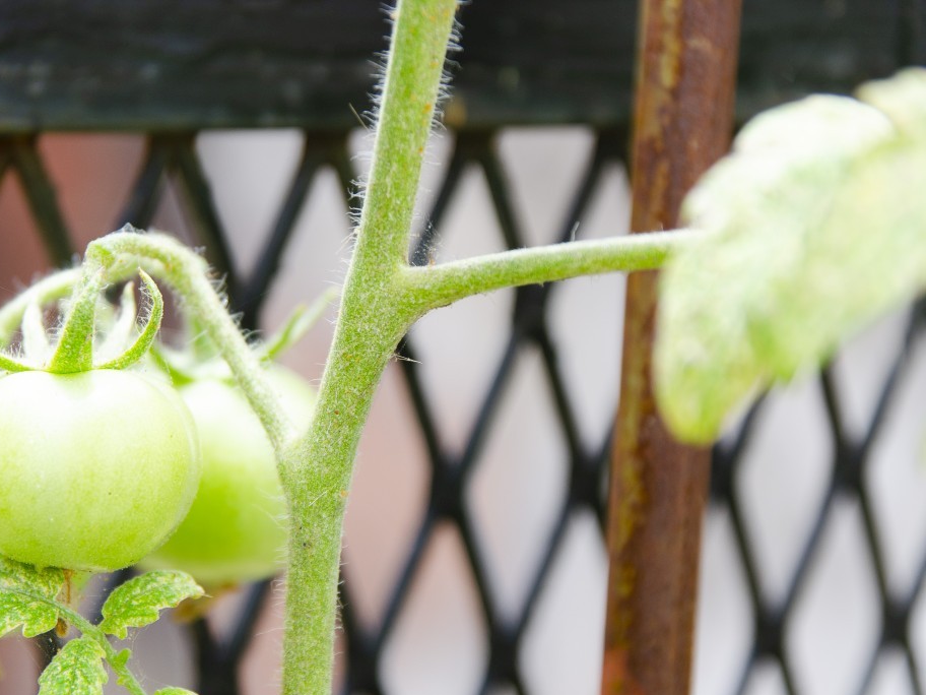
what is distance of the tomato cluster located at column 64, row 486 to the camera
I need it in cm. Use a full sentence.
The distance from the camera to the tomato cluster located at column 64, row 486 is 35.3 cm.

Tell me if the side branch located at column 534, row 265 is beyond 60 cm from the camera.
no

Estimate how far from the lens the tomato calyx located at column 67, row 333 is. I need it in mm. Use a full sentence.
Looking through the camera, the tomato calyx located at column 67, row 333 is about 359 mm away.

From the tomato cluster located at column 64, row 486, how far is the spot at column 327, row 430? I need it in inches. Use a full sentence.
The distance of the tomato cluster located at column 64, row 486 from the spot at column 327, row 430 is about 2.1 in.

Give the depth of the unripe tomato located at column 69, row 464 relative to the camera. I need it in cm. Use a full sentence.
From the viewpoint of this photo, the unripe tomato located at column 69, row 464 is 35.3 cm away.

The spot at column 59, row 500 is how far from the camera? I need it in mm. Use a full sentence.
Along the camera's viewing axis, the spot at column 59, row 500 is 353 mm out.

